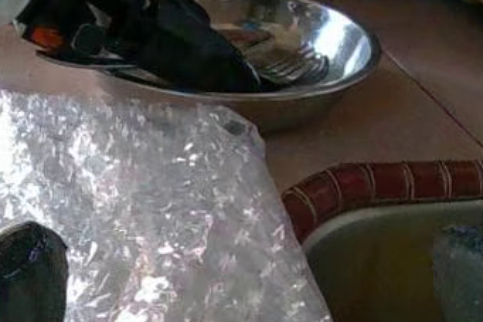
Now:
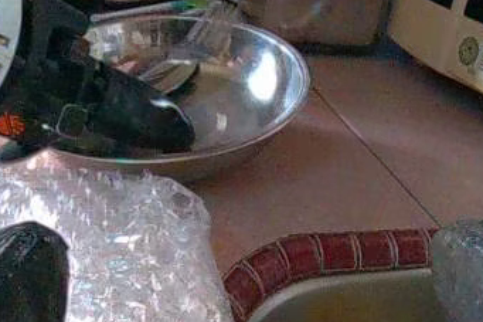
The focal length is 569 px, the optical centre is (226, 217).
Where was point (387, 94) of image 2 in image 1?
[434, 30]
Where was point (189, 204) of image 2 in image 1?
[243, 132]
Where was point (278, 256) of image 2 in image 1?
[329, 184]
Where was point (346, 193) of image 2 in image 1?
[396, 125]
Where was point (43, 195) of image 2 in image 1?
[98, 120]
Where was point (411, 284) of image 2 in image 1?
[464, 216]
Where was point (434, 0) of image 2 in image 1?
out of view
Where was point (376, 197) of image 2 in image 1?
[427, 130]
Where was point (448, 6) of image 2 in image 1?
out of view
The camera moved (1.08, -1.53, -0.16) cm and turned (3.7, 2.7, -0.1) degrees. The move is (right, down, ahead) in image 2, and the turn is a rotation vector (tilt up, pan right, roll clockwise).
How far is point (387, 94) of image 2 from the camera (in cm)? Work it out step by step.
Match in image 1: (434, 30)
Lens distortion: small
Without the rotation = (434, 30) rotated by (-3.7, -2.7, 0.1) degrees = (401, 73)
Shift in y = 73 - 94 = -21 px
Pixels from centre = 73 - 217 = -144 px
Depth = (focal length × move down - pixels from centre × move ahead) / shift = (569 × (-1.53) - (-144) × (-0.16)) / (-21) = (-870.57 - 23.04) / (-21) = -893.61 / (-21) = 42.6 cm
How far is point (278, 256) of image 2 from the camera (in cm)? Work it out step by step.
Match in image 1: (329, 184)
Lens distortion: small
Without the rotation = (329, 184) rotated by (-3.7, -2.7, 0.1) degrees = (301, 221)
Shift in y = 221 - 256 = -35 px
Pixels from centre = 221 - 217 = 4 px
Depth = (focal length × move down - pixels from centre × move ahead) / shift = (569 × (-1.53) - 4 × (-0.16)) / (-35) = (-870.57 - (-0.64)) / (-35) = -869.93 / (-35) = 24.9 cm
